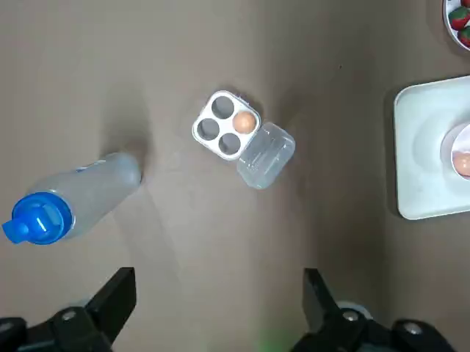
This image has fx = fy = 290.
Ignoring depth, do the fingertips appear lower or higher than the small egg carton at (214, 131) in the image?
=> lower
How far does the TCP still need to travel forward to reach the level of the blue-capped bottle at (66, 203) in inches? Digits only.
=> 7.1
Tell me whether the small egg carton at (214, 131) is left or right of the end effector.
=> left
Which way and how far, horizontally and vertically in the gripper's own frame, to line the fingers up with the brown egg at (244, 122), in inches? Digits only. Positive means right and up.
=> 0.6, 4.2
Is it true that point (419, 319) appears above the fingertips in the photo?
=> no
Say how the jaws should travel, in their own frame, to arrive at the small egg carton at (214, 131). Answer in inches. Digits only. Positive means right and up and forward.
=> -1.5, 3.6, 15.3
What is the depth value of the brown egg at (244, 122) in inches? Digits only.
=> 19.3
